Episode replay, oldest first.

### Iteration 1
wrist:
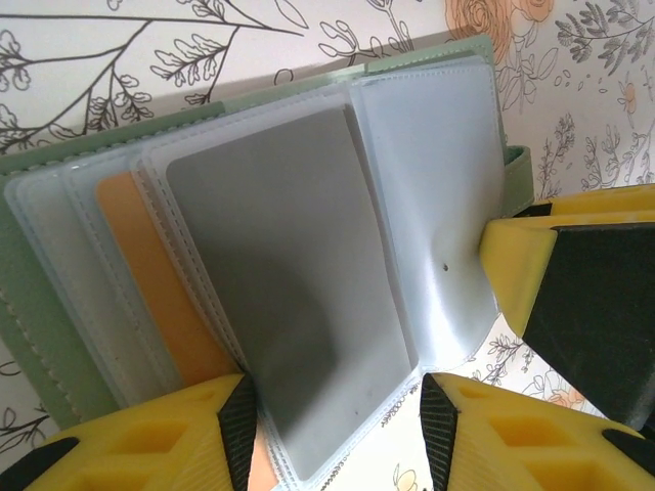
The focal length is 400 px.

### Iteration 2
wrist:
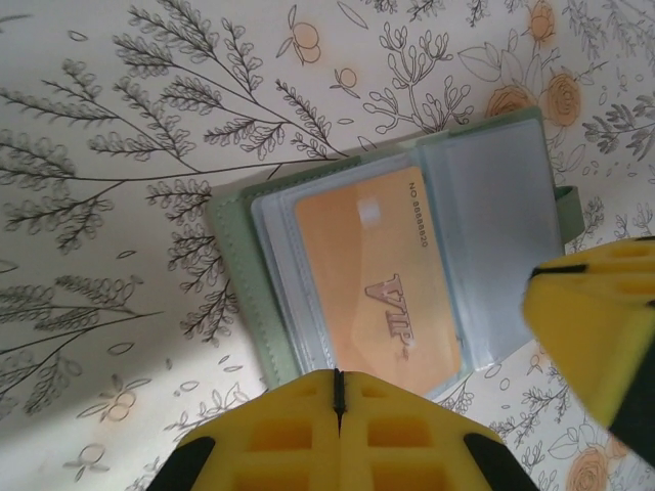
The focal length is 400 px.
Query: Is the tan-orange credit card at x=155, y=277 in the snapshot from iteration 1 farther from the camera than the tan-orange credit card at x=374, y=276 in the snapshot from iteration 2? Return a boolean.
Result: False
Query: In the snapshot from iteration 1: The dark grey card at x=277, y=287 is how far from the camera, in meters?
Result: 0.097 m
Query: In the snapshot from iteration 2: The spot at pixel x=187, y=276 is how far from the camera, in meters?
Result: 0.123 m
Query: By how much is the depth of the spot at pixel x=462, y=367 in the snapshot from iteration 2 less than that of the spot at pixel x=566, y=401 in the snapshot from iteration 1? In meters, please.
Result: 0.051 m
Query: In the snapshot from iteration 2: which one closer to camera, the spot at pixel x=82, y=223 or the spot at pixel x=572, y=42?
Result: The spot at pixel x=82, y=223
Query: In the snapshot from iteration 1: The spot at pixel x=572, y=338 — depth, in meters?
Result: 0.110 m
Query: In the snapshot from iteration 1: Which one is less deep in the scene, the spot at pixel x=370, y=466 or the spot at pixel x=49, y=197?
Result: The spot at pixel x=49, y=197
